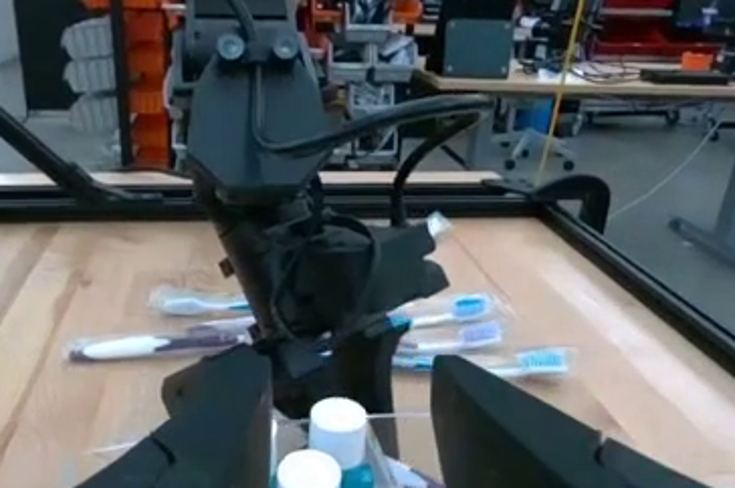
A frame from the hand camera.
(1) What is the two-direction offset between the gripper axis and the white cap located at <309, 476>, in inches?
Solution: Shift 0.1in left and 3.7in down.
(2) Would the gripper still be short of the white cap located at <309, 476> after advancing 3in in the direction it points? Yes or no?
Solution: Yes.
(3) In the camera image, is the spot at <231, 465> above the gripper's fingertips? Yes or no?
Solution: No.
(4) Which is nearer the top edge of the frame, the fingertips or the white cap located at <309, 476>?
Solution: The fingertips are closer to the top edge than the white cap located at <309, 476>.
